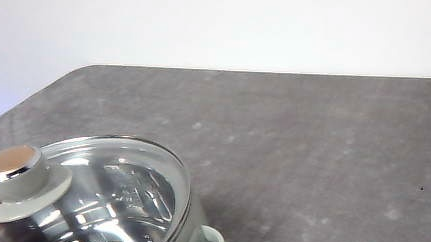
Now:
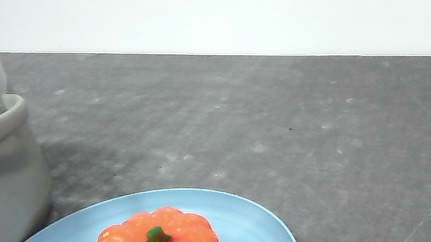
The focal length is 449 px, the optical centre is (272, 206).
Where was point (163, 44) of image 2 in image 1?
[283, 63]
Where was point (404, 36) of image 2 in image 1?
out of view
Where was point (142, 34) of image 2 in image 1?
[263, 54]
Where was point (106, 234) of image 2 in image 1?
out of view
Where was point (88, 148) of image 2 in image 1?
[235, 203]
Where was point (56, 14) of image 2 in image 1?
[184, 34]
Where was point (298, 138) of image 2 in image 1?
out of view
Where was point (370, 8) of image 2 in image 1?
out of view
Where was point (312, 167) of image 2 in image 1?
out of view
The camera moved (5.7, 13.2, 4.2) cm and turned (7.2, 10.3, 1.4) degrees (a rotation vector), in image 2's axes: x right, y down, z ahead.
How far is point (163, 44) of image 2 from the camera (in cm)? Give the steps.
In image 1: (283, 63)
Lens distortion: small
Corrected for the turn = (283, 63) rotated by (-7.2, -10.3, -1.4) degrees = (200, 123)
Shift in y = 123 - 44 = 79 px
Pixels from centre = 123 - 206 = -83 px
Depth = (focal length * move down - pixels from centre * move ahead) / shift = (449 * 13.2 - (-83) * 4.2) / 79 = (5926.8 - (-348.6)) / 79 = 6275.4 / 79 = 79.4 cm
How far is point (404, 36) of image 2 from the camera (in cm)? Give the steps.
In image 1: out of view, so can't triangulate
Depth: about 70.0 cm
